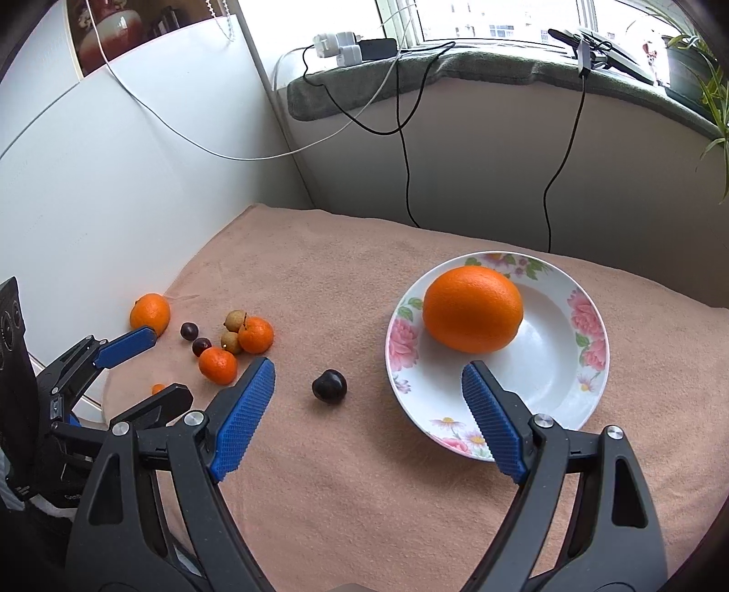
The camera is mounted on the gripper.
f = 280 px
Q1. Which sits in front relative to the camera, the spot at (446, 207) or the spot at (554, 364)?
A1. the spot at (554, 364)

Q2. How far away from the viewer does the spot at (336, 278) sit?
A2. 12.2in

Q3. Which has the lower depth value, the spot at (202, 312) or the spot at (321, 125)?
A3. the spot at (202, 312)

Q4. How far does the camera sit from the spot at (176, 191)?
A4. 14.0in

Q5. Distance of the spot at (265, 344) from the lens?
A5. 10.4in

